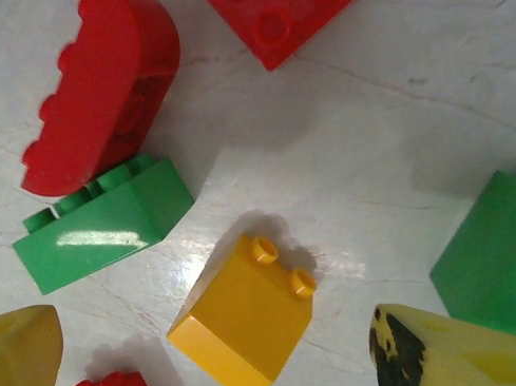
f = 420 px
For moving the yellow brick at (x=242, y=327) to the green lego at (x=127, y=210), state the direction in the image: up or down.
up
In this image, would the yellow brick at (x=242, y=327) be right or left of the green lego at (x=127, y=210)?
right
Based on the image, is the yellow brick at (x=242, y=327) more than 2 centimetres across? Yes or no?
yes
